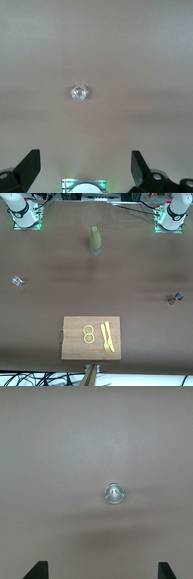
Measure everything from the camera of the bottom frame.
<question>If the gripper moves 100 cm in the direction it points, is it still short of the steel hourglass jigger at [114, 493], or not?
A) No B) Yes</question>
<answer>A</answer>
